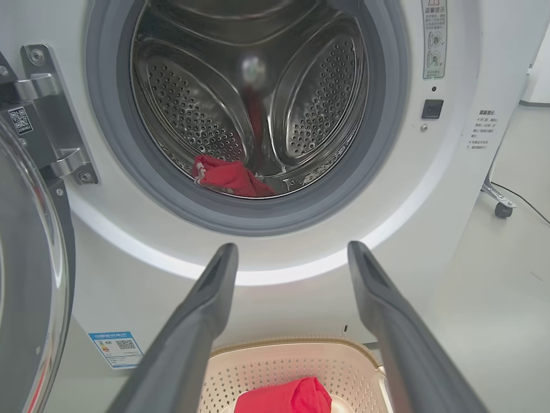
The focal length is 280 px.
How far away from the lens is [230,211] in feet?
1.207

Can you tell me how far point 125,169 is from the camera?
1.044 feet

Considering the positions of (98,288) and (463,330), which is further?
(463,330)

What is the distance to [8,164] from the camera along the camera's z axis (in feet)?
0.518

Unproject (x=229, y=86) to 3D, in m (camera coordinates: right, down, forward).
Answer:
(-0.097, -0.256, 0.617)

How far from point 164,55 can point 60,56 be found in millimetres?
377

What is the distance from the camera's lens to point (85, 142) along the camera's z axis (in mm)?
298

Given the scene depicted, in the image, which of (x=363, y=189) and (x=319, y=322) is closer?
(x=363, y=189)

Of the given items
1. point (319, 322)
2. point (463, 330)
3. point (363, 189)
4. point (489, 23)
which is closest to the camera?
point (489, 23)

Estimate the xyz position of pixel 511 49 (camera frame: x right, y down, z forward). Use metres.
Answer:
(0.235, -0.157, 0.263)

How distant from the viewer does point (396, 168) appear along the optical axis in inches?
13.41

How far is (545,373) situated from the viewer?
481mm

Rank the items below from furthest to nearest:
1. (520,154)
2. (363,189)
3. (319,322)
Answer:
(520,154) > (319,322) > (363,189)

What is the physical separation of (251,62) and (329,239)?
0.402m

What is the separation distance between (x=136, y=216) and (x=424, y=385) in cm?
35.9

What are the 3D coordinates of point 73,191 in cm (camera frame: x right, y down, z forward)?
(-22.7, -1.7, 32.0)

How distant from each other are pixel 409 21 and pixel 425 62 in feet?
0.143

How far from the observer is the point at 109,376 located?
500 mm

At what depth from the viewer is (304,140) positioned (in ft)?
2.148

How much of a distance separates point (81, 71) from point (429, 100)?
352mm

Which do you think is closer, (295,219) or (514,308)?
(295,219)

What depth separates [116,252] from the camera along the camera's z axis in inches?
13.64

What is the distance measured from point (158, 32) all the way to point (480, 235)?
3.444 ft
